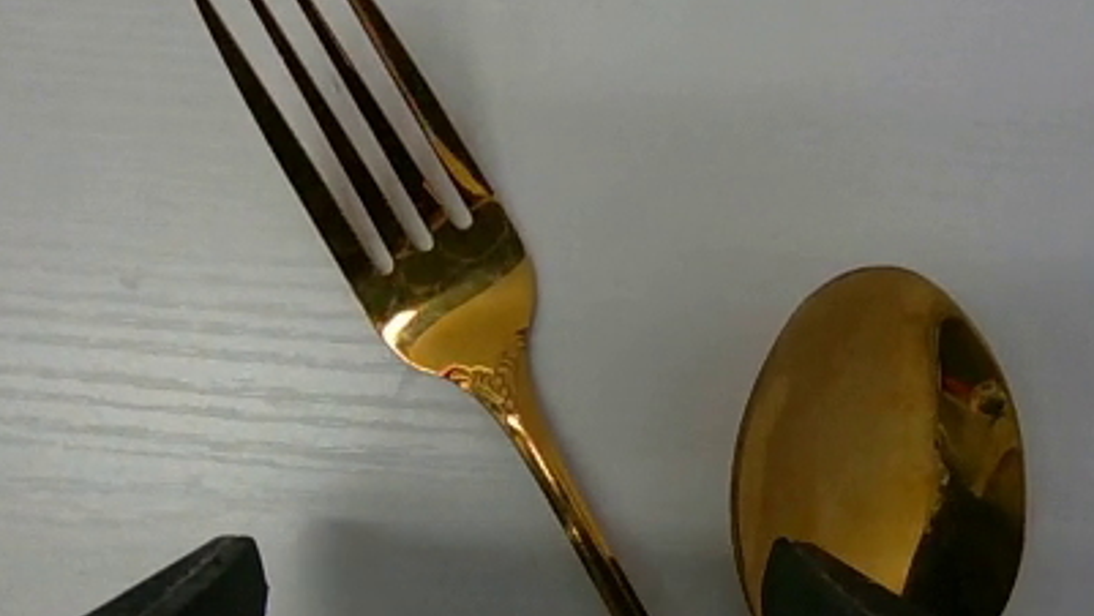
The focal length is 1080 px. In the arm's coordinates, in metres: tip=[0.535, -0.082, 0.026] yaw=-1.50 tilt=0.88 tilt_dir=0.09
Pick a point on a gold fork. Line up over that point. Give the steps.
Gold fork: at (451, 306)
Spot straight below the gripper: (511, 547)
Offset right in the picture ≈ -0.009 m
Offset up in the picture ≈ 0.037 m
Picture right, in the arm's axes = (cos(yaw), sin(yaw)) = (cos(-1.50), sin(-1.50)) = (0.071, -0.997)
Picture up, in the arm's axes = (-sin(yaw), cos(yaw)) = (0.997, 0.071)
Move = offset right × picture right + offset up × picture up = -0.009 × (0.071, -0.997) + 0.037 × (0.997, 0.071) = (0.036, 0.012) m
New position = tip + move = (0.535, -0.082) + (0.036, 0.012) = (0.571, -0.070) m
Length of the move = √(0.036² + 0.012²) = 0.038 m
Lined up already (within 0.02 m)? 0.038 ≥ 0.02, so no
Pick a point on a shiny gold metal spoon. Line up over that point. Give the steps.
Shiny gold metal spoon: at (882, 453)
Spot straight below the gripper: (511, 547)
Offset right in the picture ≈ 0.051 m
Offset up in the picture ≈ 0.014 m
Picture right, in the arm's axes = (cos(yaw), sin(yaw)) = (cos(-1.50), sin(-1.50)) = (0.071, -0.997)
Picture up, in the arm's axes = (-sin(yaw), cos(yaw)) = (0.997, 0.071)
Move = offset right × picture right + offset up × picture up = 0.051 × (0.071, -0.997) + 0.014 × (0.997, 0.071) = (0.018, -0.050) m
New position = tip + move = (0.535, -0.082) + (0.018, -0.050) = (0.553, -0.132) m
Length of the move = √(0.018² + (-0.050)²) = 0.053 m
Lined up already (within 0.02 m)? 0.053 ≥ 0.02, so no
